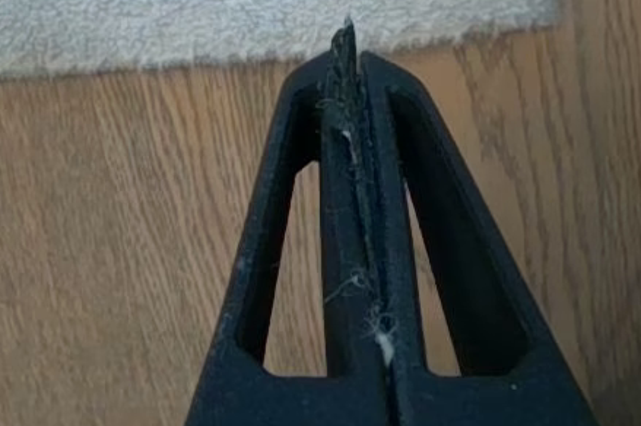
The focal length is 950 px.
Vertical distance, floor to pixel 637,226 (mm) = 0
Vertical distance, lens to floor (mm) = 446
